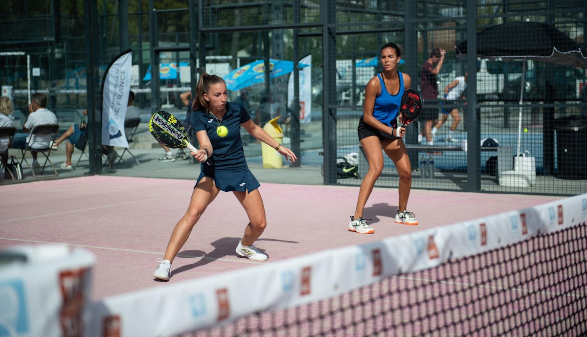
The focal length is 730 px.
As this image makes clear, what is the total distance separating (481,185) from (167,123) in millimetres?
6766

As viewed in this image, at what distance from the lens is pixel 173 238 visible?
575 centimetres

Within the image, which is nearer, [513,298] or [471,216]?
[513,298]

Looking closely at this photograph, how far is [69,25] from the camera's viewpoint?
46.0 feet

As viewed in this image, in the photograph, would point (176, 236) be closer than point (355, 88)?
Yes

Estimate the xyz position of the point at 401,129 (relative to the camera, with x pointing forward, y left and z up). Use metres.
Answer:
(7.30, -1.07, 0.39)

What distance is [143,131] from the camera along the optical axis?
2291 centimetres

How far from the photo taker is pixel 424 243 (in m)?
3.13

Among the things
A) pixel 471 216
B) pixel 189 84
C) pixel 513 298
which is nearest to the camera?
pixel 513 298

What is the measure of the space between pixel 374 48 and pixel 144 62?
65.2ft

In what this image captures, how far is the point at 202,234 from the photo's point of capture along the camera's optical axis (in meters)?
7.88

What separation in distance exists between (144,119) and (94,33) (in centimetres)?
1461

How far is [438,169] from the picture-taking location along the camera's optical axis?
13398mm

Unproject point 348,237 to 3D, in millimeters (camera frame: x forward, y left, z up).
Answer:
(7324, -550, -694)

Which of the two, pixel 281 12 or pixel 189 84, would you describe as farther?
pixel 189 84

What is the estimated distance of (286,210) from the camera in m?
9.37

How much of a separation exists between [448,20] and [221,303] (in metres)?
8.78

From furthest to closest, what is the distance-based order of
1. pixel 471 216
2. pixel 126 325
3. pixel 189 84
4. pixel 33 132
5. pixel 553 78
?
pixel 189 84 → pixel 553 78 → pixel 33 132 → pixel 471 216 → pixel 126 325

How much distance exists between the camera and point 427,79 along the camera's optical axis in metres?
12.4

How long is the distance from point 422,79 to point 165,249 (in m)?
6.78

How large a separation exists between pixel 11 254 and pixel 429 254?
1.86 m

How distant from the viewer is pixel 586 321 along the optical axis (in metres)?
4.50

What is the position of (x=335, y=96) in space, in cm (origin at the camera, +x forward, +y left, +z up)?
(1163, -66, 115)
